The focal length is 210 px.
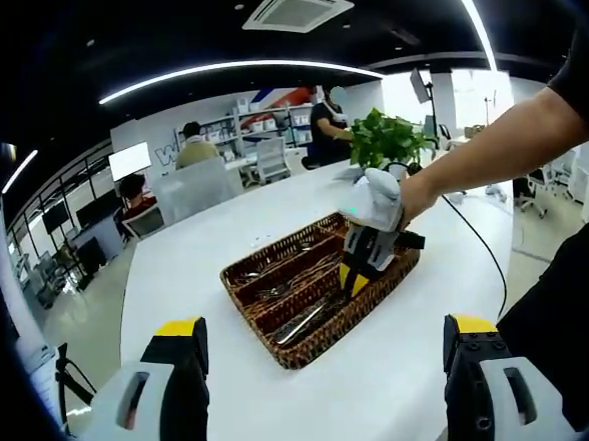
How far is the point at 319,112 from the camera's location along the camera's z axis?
1.595 metres

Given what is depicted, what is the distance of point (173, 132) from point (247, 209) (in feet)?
16.205

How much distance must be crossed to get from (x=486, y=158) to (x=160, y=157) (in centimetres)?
568.9

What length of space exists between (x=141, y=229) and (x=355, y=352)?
78.54 inches

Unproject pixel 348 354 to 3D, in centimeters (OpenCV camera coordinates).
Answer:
(6.9, 18.4, 24.1)

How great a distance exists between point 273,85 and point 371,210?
584.3 centimetres

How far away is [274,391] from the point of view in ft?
0.681

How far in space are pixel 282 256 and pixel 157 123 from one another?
5.532 m

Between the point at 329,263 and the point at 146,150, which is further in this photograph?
the point at 146,150

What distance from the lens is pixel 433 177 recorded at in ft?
0.861

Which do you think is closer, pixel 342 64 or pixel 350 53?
pixel 350 53

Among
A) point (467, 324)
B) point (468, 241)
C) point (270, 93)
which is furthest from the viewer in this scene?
point (270, 93)

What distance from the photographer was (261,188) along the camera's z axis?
3.974 feet

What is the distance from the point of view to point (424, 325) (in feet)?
0.798

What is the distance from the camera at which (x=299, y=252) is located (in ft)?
1.651

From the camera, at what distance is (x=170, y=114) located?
13.565ft

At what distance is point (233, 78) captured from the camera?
403.7 cm

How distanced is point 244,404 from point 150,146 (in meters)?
5.677

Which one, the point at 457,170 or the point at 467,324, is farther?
the point at 457,170

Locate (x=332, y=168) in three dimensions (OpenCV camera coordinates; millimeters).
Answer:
(244, -345, 1354)

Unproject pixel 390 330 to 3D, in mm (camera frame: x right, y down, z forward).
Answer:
(138, 162, 257)

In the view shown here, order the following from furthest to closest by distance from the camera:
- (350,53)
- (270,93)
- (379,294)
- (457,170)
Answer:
(270,93), (350,53), (379,294), (457,170)

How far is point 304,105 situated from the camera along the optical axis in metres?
5.082
